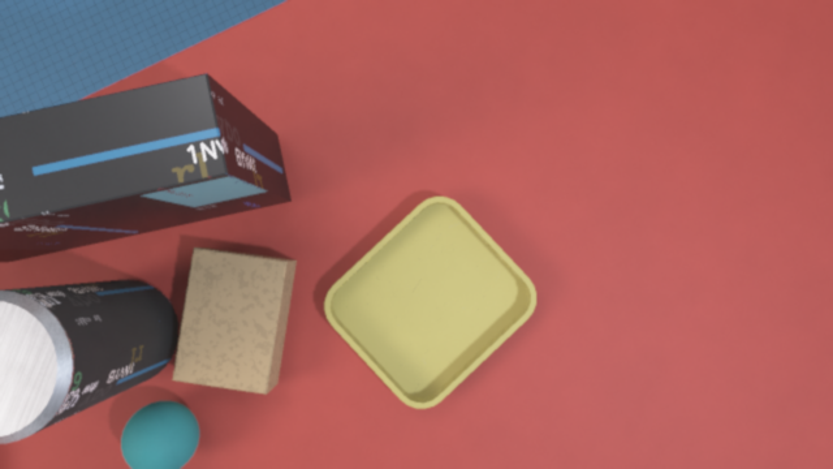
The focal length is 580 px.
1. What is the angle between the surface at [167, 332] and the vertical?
0°
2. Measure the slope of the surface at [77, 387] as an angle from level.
90°
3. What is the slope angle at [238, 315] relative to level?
0°
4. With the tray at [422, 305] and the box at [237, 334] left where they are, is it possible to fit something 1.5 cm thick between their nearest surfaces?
Yep
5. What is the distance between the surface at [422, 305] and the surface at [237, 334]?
11.2 cm
